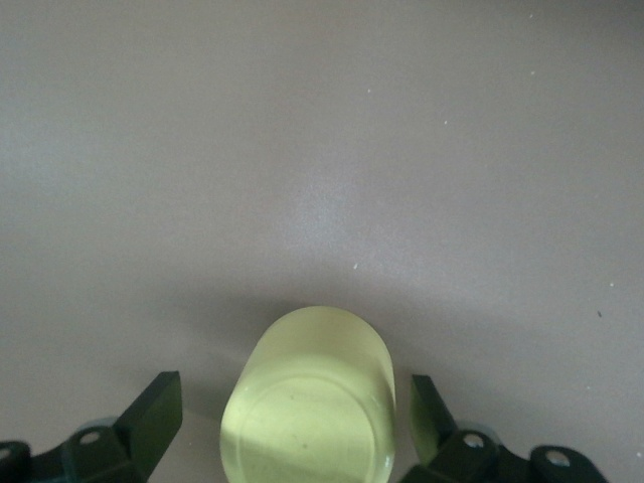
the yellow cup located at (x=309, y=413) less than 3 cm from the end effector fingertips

nope

